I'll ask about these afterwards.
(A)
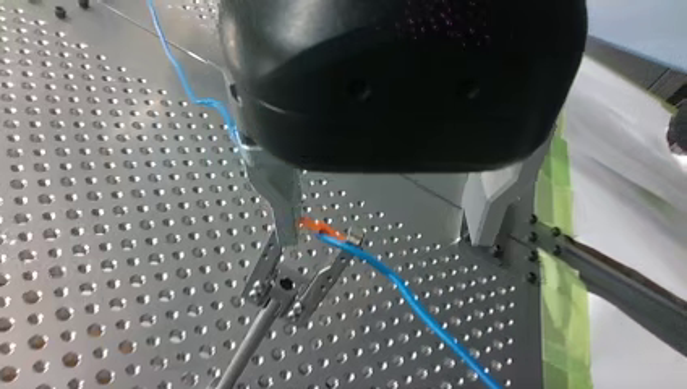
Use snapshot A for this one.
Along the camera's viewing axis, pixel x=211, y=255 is 34.5 centimetres out.
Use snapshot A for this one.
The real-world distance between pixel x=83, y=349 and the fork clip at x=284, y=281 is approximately 14.3 centimetres.
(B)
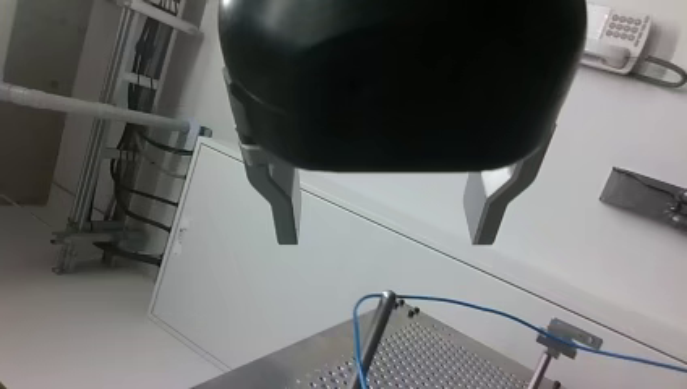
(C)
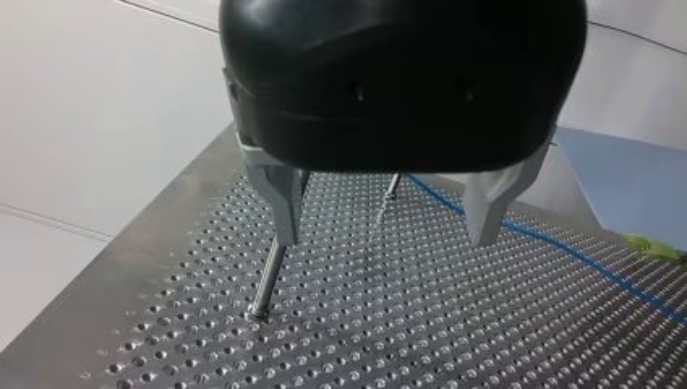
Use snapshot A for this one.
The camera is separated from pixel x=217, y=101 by 45.3 centimetres.
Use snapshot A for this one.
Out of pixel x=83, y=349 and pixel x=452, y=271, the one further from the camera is pixel x=452, y=271.
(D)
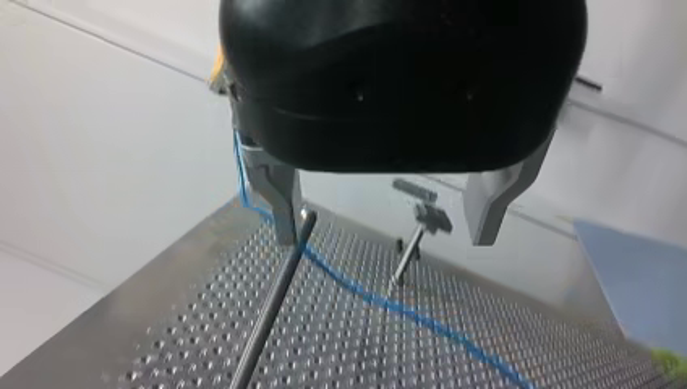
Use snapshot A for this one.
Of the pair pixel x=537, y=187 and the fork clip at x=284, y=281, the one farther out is pixel x=537, y=187.
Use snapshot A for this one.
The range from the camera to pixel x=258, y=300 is 21.2 centimetres.
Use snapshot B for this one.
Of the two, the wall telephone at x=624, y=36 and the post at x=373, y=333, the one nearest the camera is the post.
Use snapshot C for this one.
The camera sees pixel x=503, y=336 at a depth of 46.7 centimetres.
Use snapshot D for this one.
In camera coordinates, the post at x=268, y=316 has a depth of 31.8 centimetres.
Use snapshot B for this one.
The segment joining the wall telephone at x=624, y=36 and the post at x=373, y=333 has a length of 126.3 centimetres.
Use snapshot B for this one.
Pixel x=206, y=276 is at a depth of 170.6 centimetres.
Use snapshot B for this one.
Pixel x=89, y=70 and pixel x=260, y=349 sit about 166.5 centimetres from each other.
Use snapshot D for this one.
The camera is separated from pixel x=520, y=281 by 125.9 centimetres.
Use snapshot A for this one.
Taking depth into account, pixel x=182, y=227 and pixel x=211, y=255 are 2.9 centimetres apart.
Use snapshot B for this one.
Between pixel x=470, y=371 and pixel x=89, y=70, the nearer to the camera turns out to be pixel x=470, y=371.
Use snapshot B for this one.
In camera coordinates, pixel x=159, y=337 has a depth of 172.0 centimetres.
